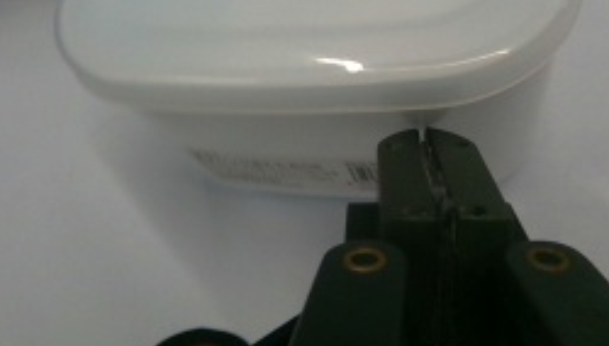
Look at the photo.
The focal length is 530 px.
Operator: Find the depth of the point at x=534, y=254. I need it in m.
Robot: 0.070
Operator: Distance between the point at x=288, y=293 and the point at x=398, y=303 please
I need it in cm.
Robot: 8.8
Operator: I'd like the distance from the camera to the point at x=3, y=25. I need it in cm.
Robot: 23.9
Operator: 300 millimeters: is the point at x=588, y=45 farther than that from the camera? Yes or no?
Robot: no
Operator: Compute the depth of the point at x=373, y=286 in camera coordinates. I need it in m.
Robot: 0.067
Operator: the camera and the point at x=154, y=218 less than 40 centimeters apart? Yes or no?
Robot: yes
